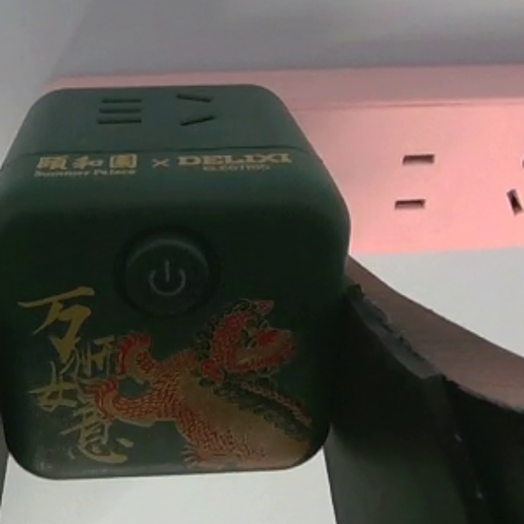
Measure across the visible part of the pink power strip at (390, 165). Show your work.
Physical span ~ 4.6 cm
Edge pixels: (388, 68), (393, 251)
Apparent span = sqrt((393 - 388)**2 + (251 - 68)**2) = 183 px
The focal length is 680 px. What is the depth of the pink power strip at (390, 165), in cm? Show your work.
Distance from the camera = focal length * physical span / apparent span = 680 * 4.6 / 183 = 17.1 cm
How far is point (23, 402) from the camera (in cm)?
10.8
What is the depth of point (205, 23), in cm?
16.4
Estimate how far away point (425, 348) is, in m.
0.086
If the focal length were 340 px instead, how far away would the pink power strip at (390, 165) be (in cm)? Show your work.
Distance from the camera = focal length * physical span / apparent span = 340 * 4.6 / 183 = 8.5 cm
